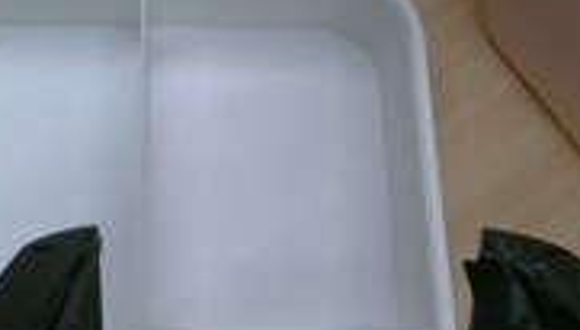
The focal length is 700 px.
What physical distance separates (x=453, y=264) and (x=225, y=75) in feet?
0.298

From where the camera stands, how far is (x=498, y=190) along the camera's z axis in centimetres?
21.9

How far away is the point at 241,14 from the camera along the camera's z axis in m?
0.228

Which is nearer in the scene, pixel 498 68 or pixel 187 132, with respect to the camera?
pixel 187 132

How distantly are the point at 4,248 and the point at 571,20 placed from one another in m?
0.170

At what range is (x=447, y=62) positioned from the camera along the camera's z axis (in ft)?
0.769

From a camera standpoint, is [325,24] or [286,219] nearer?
[286,219]

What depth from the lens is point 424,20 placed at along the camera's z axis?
240mm

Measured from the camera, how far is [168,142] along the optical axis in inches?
8.37

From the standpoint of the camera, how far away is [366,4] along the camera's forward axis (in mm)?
221

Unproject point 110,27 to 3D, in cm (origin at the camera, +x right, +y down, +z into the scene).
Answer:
(-5.8, -4.4, 22.6)

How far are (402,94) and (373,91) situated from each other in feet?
0.068

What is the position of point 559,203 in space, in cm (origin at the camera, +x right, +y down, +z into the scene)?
(8.1, 1.2, 21.9)

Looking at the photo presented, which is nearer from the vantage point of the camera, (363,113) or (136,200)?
(136,200)

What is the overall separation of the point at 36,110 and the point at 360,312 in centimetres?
11.5

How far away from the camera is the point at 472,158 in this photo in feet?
0.728

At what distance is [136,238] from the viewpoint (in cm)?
18.6

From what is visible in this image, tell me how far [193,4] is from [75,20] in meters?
0.038

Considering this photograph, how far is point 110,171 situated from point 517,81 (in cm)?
13.2

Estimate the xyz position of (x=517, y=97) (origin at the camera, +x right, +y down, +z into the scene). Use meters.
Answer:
(0.072, -0.021, 0.232)

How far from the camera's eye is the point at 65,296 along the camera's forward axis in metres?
0.081

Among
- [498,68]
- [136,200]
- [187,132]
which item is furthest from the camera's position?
[498,68]

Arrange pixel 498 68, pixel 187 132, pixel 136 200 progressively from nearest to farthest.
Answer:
1. pixel 136 200
2. pixel 187 132
3. pixel 498 68
